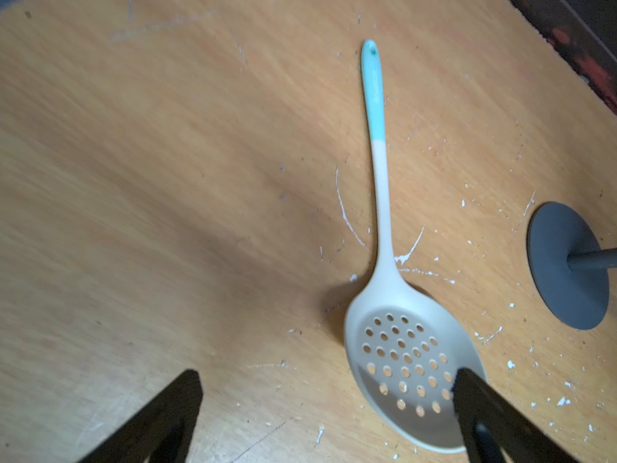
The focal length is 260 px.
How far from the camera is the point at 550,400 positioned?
0.780 feet

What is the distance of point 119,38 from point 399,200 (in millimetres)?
245

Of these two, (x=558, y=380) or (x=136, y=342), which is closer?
(x=136, y=342)

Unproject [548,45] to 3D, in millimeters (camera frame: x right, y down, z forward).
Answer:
(371, -270, 385)

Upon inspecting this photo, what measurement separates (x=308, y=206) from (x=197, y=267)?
9.0 cm

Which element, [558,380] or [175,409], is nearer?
[175,409]

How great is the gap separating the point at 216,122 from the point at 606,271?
468 mm

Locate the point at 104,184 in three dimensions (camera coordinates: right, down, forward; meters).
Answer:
(-0.127, -0.027, 0.170)

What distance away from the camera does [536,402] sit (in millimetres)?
233

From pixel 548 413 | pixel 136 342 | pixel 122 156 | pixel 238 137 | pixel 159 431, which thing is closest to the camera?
pixel 159 431

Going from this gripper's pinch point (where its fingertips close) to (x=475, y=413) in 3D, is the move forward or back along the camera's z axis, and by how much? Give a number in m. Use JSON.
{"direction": "back", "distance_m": 0.018}

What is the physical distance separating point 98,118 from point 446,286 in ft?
0.963

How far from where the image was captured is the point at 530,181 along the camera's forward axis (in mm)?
301

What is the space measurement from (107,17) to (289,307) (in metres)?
0.233

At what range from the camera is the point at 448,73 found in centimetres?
29.7

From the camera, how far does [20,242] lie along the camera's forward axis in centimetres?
15.2

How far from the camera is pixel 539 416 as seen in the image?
23.0 centimetres

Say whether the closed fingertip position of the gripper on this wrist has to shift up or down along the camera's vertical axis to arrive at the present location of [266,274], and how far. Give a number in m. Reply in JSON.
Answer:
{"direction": "up", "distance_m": 0.023}

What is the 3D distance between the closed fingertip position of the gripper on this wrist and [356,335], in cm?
9.4

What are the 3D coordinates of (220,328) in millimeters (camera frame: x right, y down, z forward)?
(-56, 59, 170)

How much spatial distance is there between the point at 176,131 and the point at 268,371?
16.8 cm

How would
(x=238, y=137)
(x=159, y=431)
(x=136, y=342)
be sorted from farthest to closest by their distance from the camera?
1. (x=238, y=137)
2. (x=136, y=342)
3. (x=159, y=431)

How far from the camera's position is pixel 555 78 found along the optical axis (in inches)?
14.62

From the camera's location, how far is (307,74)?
9.30 inches

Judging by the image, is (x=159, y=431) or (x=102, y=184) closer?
(x=159, y=431)

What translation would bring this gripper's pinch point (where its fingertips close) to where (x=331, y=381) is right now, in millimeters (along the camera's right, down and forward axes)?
(12, 48, 88)

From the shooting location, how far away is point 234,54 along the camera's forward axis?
8.60 inches
